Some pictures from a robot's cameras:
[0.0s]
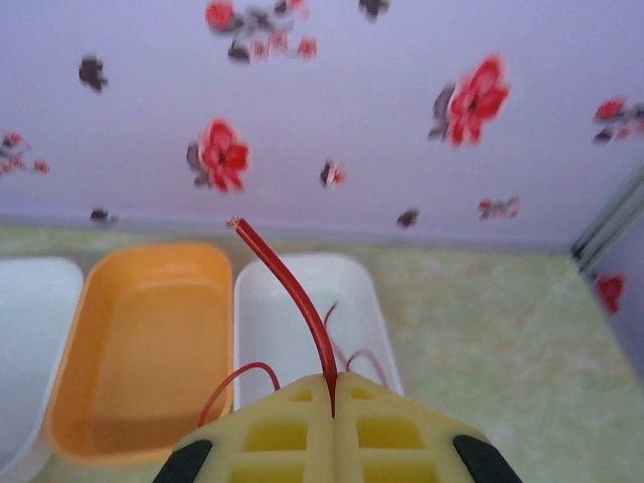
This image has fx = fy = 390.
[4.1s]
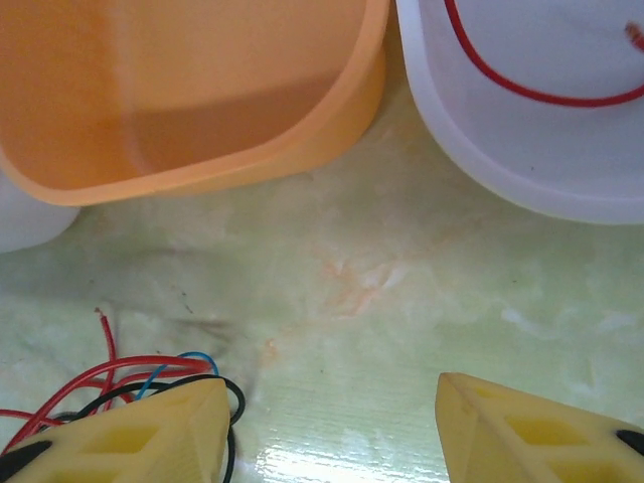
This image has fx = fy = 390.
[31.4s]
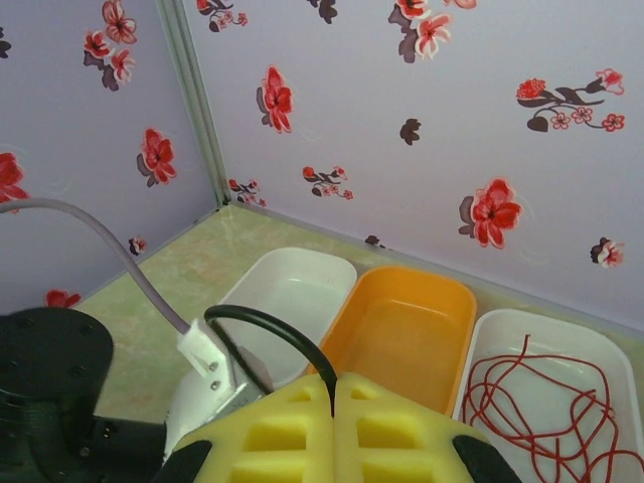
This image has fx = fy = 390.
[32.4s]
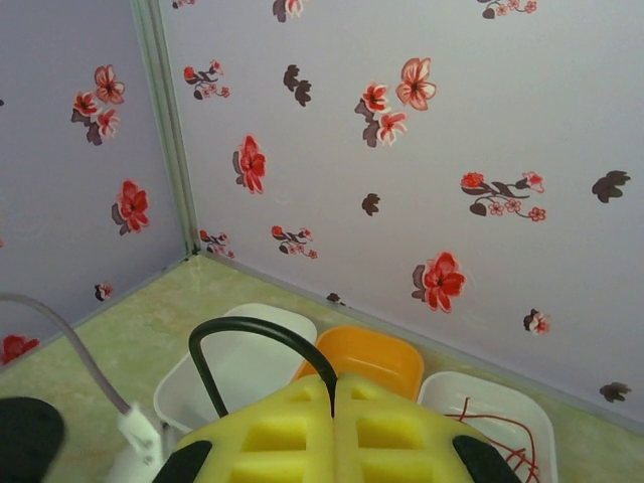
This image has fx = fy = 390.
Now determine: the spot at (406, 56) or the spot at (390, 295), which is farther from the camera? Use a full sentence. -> In this photo, of the spot at (406, 56) and the spot at (390, 295), the more distant one is the spot at (390, 295).
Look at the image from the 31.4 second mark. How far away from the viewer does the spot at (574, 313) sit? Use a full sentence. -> The z-distance from the camera to the spot at (574, 313) is 58.1 cm.
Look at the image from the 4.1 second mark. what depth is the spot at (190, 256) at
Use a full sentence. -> From the lens, the spot at (190, 256) is about 20.0 cm away.
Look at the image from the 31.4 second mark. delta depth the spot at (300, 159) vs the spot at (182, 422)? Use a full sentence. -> The additional distance from the camera to the spot at (300, 159), beyond the spot at (182, 422), is 51.5 cm.
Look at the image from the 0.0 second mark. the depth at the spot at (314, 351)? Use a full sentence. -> The camera sees the spot at (314, 351) at a depth of 47.5 cm.
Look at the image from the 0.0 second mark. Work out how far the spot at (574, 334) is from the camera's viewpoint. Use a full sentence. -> The camera sees the spot at (574, 334) at a depth of 52.7 cm.
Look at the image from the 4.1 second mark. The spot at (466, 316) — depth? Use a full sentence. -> The camera sees the spot at (466, 316) at a depth of 15.9 cm.
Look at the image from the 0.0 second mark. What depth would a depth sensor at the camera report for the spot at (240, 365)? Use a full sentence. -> The camera depth at the spot at (240, 365) is 40.2 cm.
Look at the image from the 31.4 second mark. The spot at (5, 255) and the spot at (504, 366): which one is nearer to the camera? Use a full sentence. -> Out of the spot at (5, 255) and the spot at (504, 366), closest to the camera is the spot at (504, 366).
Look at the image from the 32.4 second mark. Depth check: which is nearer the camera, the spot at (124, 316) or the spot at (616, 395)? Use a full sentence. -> The nearer to the camera, of the spot at (124, 316) and the spot at (616, 395), is the spot at (616, 395).
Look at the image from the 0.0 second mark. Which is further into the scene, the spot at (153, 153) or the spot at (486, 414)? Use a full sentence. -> As for the spot at (153, 153) and the spot at (486, 414), the farther away is the spot at (153, 153).
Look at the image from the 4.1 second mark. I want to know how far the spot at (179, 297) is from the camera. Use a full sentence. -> Along the camera's viewing axis, the spot at (179, 297) is 20.2 cm out.
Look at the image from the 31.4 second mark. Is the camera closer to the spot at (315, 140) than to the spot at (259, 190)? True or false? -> True
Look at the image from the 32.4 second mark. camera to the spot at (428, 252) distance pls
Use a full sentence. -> Looking through the camera, the spot at (428, 252) is about 64.9 cm away.
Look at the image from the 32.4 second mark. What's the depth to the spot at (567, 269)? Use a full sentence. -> The spot at (567, 269) lies at roughly 54.3 cm from the camera.
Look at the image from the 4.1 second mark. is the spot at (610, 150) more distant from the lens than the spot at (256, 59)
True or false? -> False
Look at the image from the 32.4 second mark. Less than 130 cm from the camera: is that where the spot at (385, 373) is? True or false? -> True
